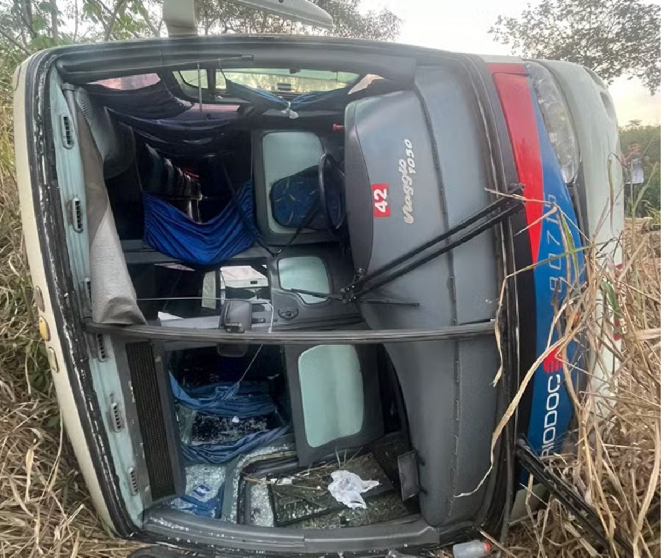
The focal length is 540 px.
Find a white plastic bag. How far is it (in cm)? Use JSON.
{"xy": [350, 489], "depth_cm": 299.1}
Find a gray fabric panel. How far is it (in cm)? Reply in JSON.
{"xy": [104, 244], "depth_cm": 234.7}
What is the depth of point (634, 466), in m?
2.077
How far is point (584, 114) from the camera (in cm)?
232.9
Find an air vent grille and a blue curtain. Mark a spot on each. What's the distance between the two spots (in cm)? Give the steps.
Air vent grille: at (151, 419), depth ~ 265.0 cm
Blue curtain: at (295, 104), depth ~ 332.9 cm
Difference in the image plane ~ 186.7 cm
Depth difference = 332.9 - 265.0 = 67.9 cm
Distance = sqrt(difference in the image plane**2 + depth difference**2) = sqrt(186.7**2 + 67.9**2) = 198.7 cm
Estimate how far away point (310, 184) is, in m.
3.530
